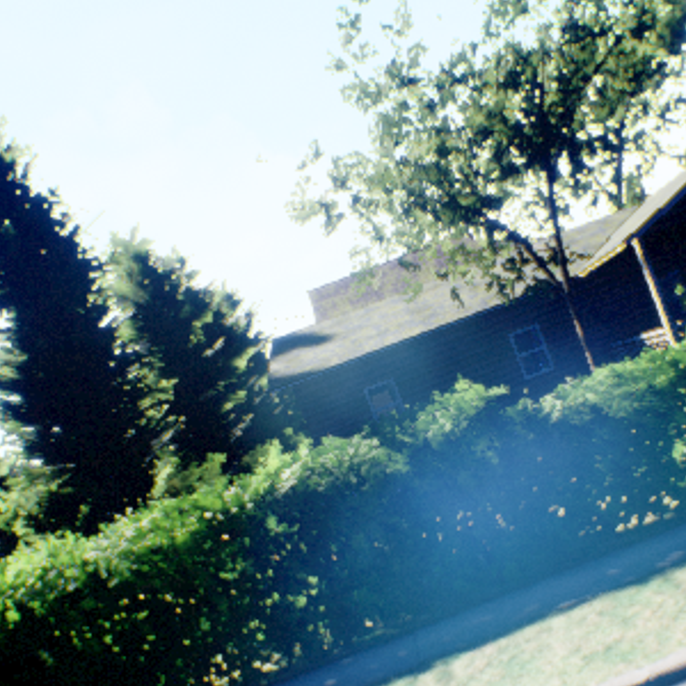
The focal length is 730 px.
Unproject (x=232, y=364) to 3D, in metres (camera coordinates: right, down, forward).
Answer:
(-4.41, 1.04, 30.57)

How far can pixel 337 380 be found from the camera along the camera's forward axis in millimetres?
23534

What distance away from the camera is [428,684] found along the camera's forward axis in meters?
6.55

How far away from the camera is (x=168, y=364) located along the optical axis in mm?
23641

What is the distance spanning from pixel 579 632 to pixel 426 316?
17803mm

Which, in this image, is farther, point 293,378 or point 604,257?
point 293,378

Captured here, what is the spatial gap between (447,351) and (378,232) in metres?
9.78

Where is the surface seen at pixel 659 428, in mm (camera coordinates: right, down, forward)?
(3982, 1091, 8762)

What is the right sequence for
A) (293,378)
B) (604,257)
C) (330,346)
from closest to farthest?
1. (604,257)
2. (293,378)
3. (330,346)

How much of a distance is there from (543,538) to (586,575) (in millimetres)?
903

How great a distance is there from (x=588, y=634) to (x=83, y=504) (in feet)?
36.6

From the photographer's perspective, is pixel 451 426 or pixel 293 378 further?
pixel 293 378

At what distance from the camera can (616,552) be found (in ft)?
27.1

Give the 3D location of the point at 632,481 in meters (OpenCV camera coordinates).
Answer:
(3.57, 1.72, 8.56)

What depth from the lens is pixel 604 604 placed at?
6.76m

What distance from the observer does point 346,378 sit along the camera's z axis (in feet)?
77.2

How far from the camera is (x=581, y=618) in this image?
6649 millimetres

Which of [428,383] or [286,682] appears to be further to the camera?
[428,383]

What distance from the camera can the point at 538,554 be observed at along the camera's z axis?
8.66 m

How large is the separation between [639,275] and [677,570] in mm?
18169

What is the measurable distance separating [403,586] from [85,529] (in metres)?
8.25

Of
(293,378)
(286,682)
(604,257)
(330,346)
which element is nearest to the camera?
(286,682)

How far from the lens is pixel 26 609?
29.2 feet
